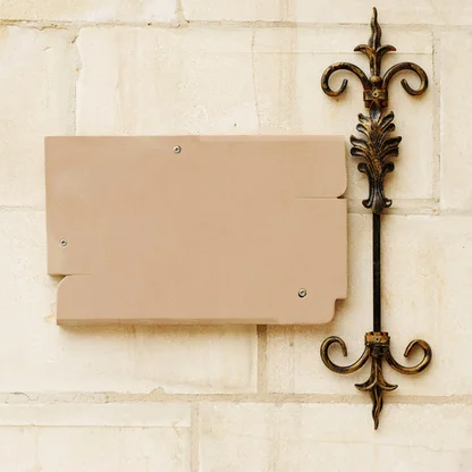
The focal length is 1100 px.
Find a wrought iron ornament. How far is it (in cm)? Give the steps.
Pixel: (378, 202)
Edge pixels: (374, 8), (374, 427)
Apparent size = 427 - 8 = 419 px
Real size: about 68.6 cm
Distance from the camera = focal length * real size / apparent size = 1100 * 68.6 / 419 = 180.1 cm
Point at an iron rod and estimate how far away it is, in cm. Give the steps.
Pixel: (377, 269)
Edge pixels: (376, 213), (378, 331)
Apparent size = sqrt((378 - 376)^2 + (331 - 213)^2) = 118 px
Real size: about 19.4 cm
Distance from the camera = focal length * real size / apparent size = 1100 * 19.4 / 118 = 180.8 cm
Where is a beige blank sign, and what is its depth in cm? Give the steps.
Pixel: (197, 229)
Edge pixels: (48, 227), (345, 232)
Apparent size = sqrt((345 - 48)^2 + (232 - 227)^2) = 297 px
Real size: about 48.4 cm
Distance from the camera = focal length * real size / apparent size = 1100 * 48.4 / 297 = 179.3 cm
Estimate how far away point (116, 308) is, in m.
1.782
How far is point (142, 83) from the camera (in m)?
1.817
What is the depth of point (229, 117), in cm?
181.9
